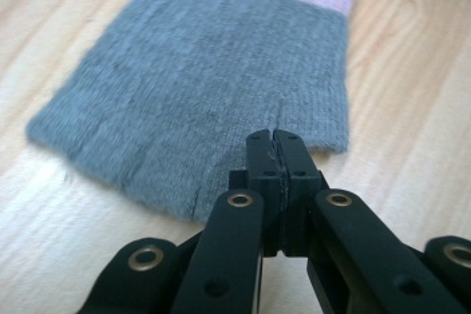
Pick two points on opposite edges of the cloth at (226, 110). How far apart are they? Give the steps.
Physical span: about 12.7 cm
Edge pixels: (42, 110), (345, 110)
Span in pixels = 345 - 42 = 303 px
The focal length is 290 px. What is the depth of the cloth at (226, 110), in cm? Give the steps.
Depth = focal length * physical span / span in pixels = 290 * 12.7 / 303 = 12.2 cm
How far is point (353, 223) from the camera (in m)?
0.064
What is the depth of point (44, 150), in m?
0.110
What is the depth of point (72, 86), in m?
0.119
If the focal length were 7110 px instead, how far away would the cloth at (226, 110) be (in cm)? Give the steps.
Depth = focal length * physical span / span in pixels = 7110 * 12.7 / 303 = 298.0 cm
